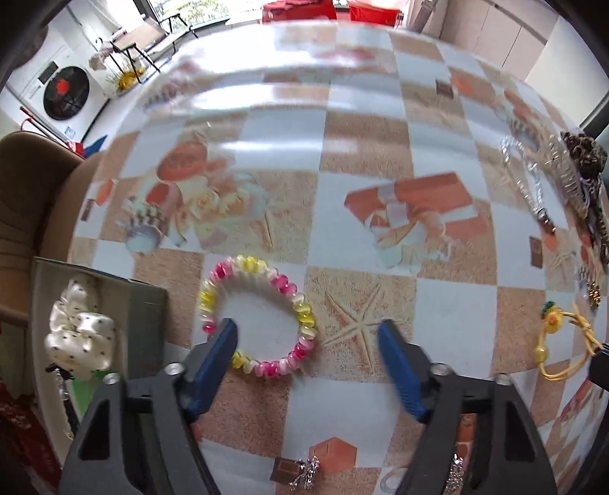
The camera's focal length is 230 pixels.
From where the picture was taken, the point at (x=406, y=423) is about 10.9cm away.
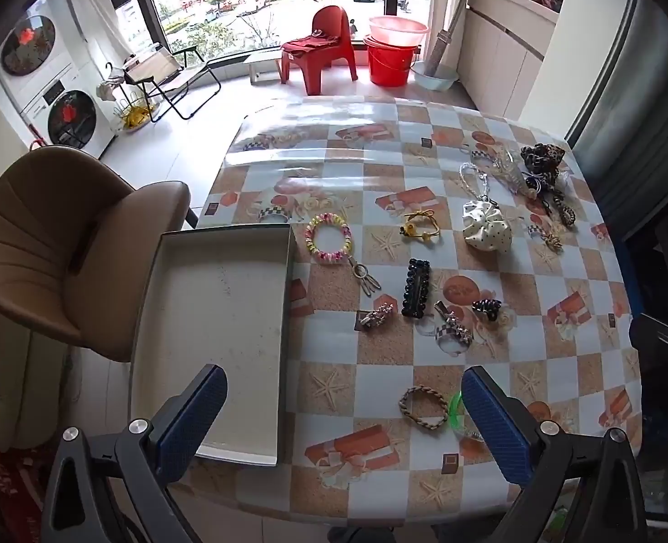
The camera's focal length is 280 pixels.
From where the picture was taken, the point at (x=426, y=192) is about 41.3cm away.
